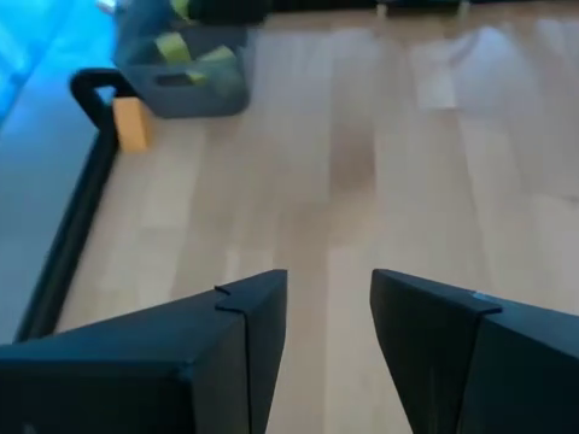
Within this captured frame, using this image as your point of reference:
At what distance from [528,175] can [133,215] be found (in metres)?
0.401

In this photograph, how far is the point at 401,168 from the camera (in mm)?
401

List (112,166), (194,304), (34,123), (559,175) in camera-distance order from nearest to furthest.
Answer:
(194,304) < (559,175) < (112,166) < (34,123)

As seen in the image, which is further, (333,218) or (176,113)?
(176,113)

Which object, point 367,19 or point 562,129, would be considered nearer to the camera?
point 562,129

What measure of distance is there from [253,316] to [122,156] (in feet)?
1.434

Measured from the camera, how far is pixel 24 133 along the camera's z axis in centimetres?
50.1

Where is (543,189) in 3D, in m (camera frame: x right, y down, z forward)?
(0.243, -0.026, 0.368)

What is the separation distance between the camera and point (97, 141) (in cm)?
44.4

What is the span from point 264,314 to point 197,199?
13.71 inches

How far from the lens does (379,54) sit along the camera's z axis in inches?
19.43

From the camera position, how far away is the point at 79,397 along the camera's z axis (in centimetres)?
3.9

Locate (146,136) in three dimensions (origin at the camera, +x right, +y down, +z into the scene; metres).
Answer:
(-0.166, -0.093, 0.455)

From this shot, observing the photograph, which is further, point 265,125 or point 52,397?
point 265,125

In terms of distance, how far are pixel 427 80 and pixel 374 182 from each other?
16.4 centimetres

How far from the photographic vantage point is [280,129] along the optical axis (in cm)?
44.8

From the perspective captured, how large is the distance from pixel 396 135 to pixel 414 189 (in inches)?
2.88

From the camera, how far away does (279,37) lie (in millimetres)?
535

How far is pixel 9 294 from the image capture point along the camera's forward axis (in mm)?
377

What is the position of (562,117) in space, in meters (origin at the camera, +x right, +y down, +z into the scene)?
(0.292, -0.106, 0.410)

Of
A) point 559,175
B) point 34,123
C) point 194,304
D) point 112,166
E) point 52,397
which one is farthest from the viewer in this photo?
point 34,123

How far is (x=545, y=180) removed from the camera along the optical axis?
0.373 meters

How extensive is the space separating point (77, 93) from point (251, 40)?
9.08 inches
